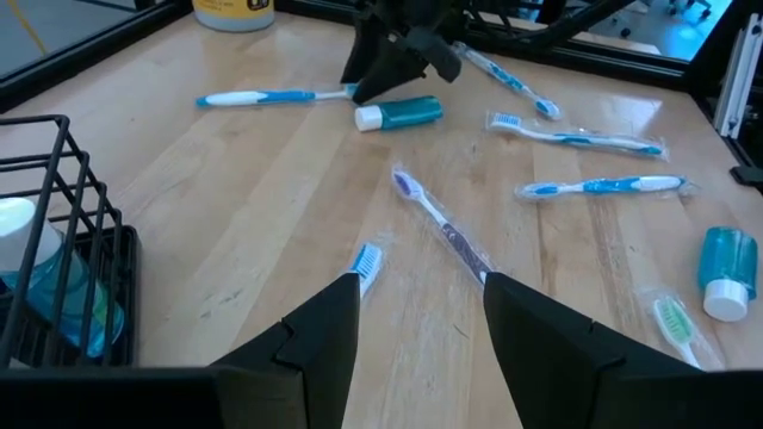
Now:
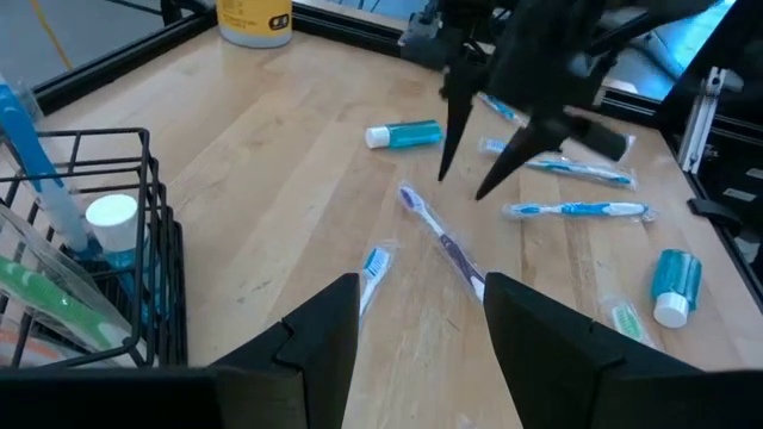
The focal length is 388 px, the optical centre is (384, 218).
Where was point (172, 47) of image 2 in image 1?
[143, 36]
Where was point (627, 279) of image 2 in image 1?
[667, 265]
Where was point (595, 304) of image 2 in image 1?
[631, 297]
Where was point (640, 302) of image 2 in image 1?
[686, 292]
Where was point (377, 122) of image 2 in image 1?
[368, 102]
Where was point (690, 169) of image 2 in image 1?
[730, 134]
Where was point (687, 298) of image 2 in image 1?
[744, 285]
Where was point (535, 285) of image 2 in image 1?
[556, 278]
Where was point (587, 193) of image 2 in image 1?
[611, 168]
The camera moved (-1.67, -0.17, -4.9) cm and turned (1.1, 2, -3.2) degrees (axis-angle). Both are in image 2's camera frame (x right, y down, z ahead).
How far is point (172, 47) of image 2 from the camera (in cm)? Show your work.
Same point in image 1: (143, 36)
Lens distortion: small
Without the rotation = (143, 36) rotated by (-1.1, -2, 3.2) degrees = (137, 27)
Parallax in x = 137 - 172 = -35 px
Pixels from centre = 137 - 384 = -247 px
Depth = (focal length * move right - pixels from centre * move ahead) / parallax = (388 * (-1.67) - (-247) * (-4.9)) / (-35) = (-647.96 - 1210.3) / (-35) = -1858.26 / (-35) = 53.1 cm
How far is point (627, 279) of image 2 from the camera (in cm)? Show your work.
Same point in image 1: (667, 265)
Lens distortion: small
Without the rotation = (667, 265) rotated by (-1.1, -2, 3.2) degrees = (644, 286)
Parallax in x = 644 - 627 = 17 px
Pixels from centre = 644 - 384 = 260 px
Depth = (focal length * move right - pixels from centre * move ahead) / parallax = (388 * (-1.67) - 260 * (-4.9)) / 17 = (-647.96 - (-1274)) / 17 = 626.04 / 17 = 36.8 cm
